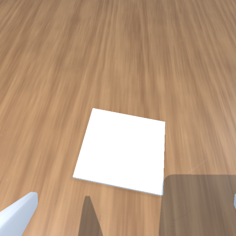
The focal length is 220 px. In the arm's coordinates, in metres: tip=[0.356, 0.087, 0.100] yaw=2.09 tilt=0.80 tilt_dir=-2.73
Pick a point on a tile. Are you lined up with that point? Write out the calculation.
Tile: pixel (123, 152)
Where the gripper would land if it went straight down: (117, 229)
Offset right in the image ≈ 0.007 m
Offset up in the image ≈ 0.070 m
Image right, in the arm's axes = (cos(yaw), sin(yaw)) = (cos(2.09), sin(2.09)) = (-0.496, 0.868)
Image up, in the arm's axes = (-sin(yaw), cos(yaw)) = (-0.868, -0.496)
Move = offset right × image right + offset up × image up = 0.007 × (-0.496, 0.868) + 0.070 × (-0.868, -0.496) = (-0.064, -0.029) m
Goal = tip + move = (0.356, 0.087) + (-0.064, -0.029) = (0.292, 0.058) m
Length of the move = √((-0.064)² + (-0.029)²) = 0.070 m
Lined up (within 0.02 m)? 0.070 ≥ 0.02, so no
